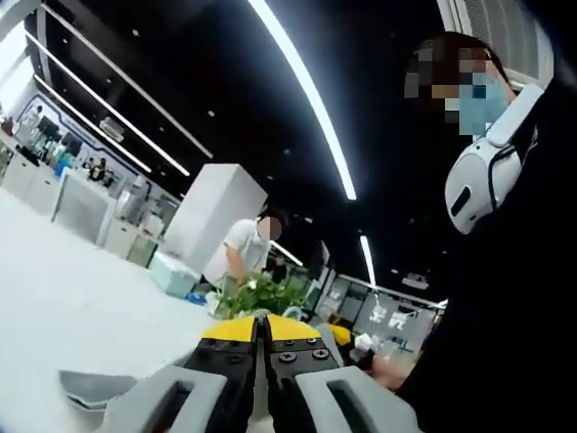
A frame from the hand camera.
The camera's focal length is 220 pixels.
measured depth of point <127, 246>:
2.10 meters
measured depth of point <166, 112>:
3.01 meters
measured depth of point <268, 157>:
3.35 meters
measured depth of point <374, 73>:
1.50 meters
